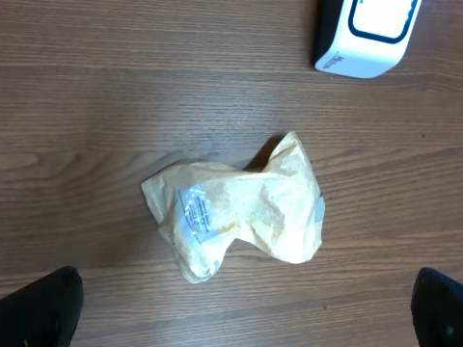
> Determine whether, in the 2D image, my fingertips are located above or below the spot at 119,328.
Above
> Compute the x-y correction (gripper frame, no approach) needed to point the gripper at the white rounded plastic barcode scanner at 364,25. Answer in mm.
Right 126 millimetres; up 69 millimetres
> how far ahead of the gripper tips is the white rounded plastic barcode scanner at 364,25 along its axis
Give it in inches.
11 inches
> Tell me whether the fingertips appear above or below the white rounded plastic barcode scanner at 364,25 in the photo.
Below
